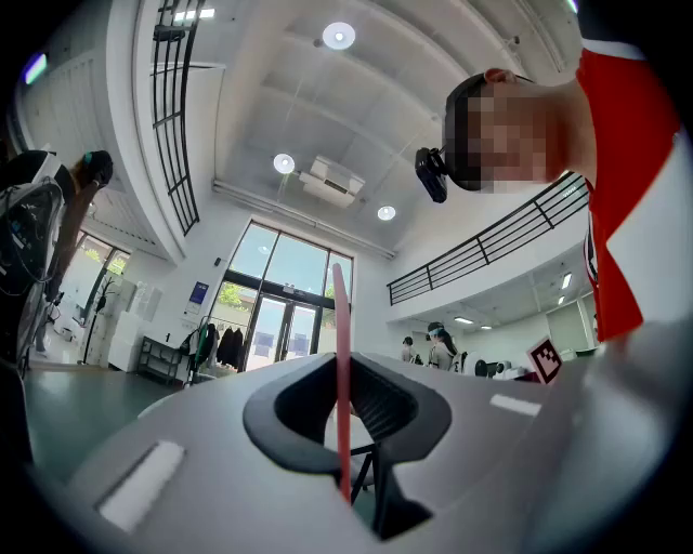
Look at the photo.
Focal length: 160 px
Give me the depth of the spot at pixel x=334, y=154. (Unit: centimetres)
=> 392.8 centimetres
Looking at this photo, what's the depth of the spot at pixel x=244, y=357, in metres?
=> 2.944 metres
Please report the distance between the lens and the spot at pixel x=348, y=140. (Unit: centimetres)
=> 357.5 centimetres
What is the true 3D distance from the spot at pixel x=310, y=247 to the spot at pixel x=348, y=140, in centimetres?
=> 332.9 centimetres
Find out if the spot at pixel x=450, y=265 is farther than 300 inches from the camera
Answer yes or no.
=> no
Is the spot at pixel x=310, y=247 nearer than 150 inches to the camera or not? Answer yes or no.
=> no
